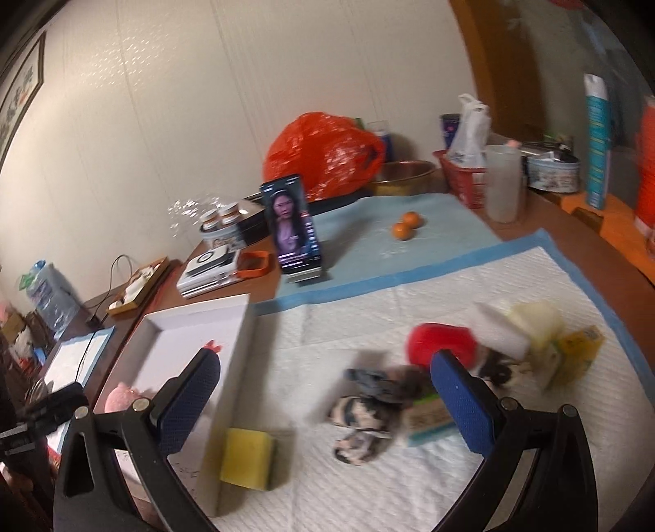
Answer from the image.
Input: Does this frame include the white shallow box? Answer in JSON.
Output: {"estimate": true}
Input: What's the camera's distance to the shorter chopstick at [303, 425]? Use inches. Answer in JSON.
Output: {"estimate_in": null}
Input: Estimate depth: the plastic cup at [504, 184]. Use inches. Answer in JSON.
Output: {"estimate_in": 13.7}
